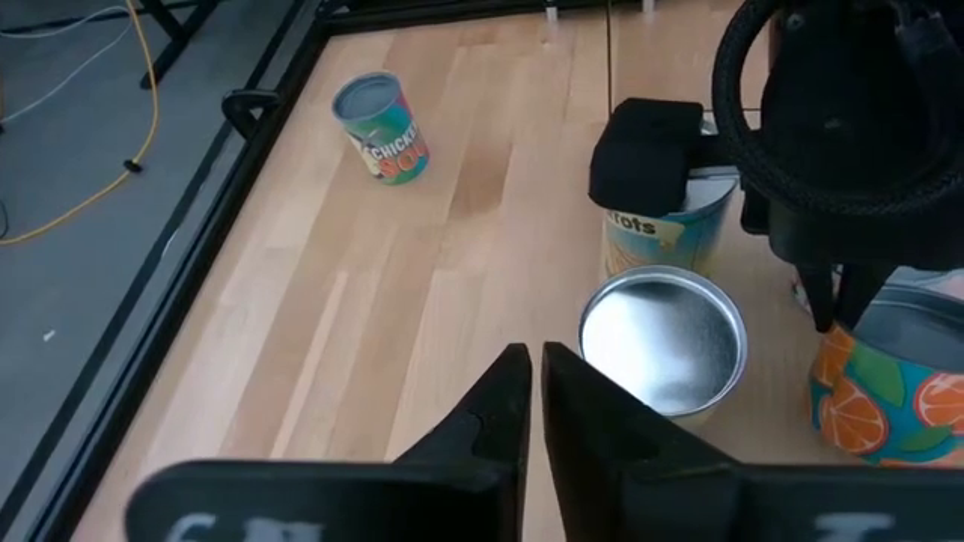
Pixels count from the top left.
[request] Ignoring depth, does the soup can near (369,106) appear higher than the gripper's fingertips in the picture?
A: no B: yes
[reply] B
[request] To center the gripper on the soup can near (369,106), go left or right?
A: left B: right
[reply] A
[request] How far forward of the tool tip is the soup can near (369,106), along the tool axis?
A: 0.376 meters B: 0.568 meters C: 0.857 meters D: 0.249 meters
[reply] A
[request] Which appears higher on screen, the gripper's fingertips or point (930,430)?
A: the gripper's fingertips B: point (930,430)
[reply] A
